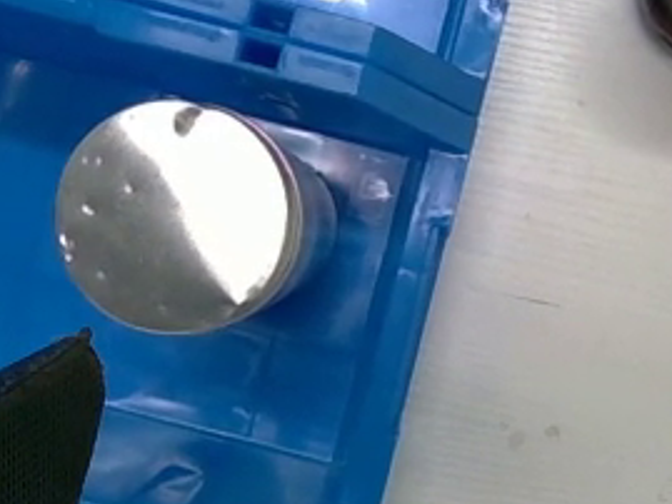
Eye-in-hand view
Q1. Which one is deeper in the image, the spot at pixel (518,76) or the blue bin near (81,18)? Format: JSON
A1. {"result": "spot at pixel (518,76)"}

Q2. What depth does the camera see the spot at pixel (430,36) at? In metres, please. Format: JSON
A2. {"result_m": 0.386}

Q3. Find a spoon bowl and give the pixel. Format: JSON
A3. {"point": null}

